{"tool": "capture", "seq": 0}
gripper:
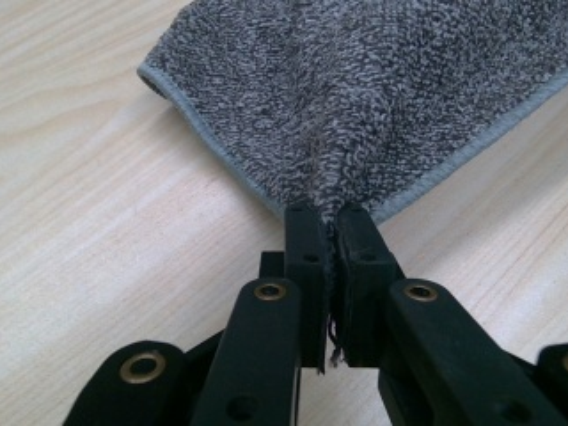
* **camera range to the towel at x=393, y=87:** 11.5 cm
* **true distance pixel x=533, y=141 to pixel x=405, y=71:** 8.8 cm
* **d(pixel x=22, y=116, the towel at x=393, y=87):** 15.6 cm
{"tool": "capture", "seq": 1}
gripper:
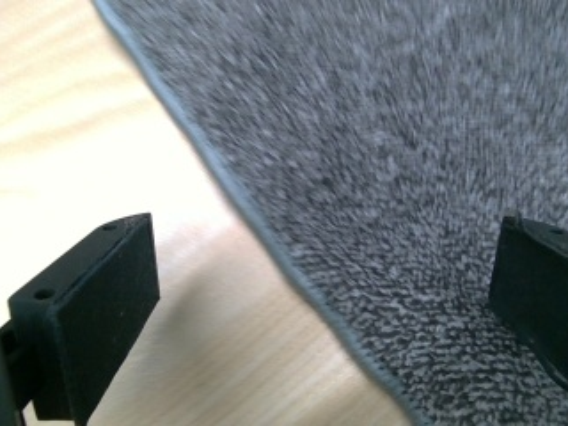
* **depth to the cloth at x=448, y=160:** 12.1 cm
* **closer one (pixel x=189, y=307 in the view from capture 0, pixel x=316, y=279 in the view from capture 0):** pixel x=316, y=279 in the view from capture 0
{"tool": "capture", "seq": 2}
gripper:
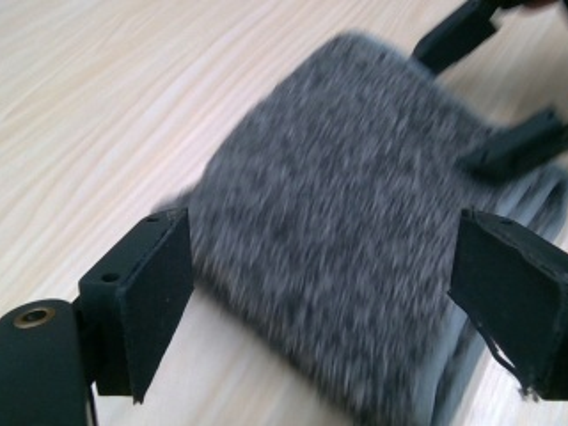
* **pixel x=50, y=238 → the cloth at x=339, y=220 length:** 14.0 cm
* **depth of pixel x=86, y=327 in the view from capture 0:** 13.1 cm
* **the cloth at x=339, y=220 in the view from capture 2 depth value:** 15.5 cm
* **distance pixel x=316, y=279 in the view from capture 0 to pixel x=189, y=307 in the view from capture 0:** 7.1 cm
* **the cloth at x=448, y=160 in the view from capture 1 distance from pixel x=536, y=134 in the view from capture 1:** 3.1 cm
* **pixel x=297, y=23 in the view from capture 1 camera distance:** 14.4 cm
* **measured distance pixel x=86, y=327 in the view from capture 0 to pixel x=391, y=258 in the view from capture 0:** 10.8 cm
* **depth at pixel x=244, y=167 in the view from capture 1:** 12.4 cm
